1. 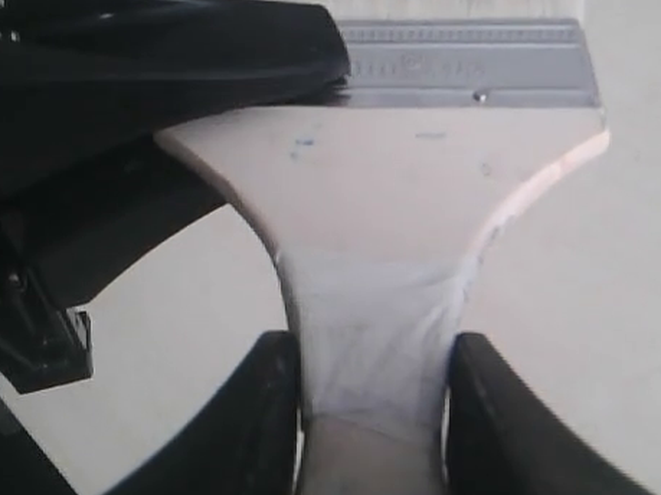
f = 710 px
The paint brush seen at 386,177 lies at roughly 12 centimetres from the camera.
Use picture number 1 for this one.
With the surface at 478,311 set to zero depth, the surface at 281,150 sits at -23 centimetres.
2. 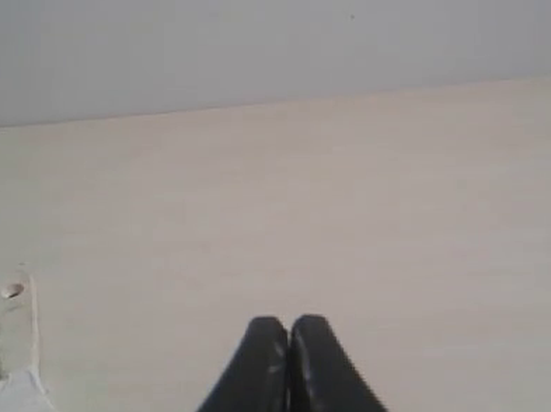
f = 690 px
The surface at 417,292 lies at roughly 43 centimetres from the camera.
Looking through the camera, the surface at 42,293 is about 45 centimetres away.
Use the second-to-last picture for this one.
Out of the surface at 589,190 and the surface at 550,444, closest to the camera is the surface at 550,444.
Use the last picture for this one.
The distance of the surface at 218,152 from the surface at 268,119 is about 7 centimetres.
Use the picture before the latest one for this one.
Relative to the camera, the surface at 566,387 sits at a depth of 34 centimetres.
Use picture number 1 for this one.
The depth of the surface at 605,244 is 34 centimetres.
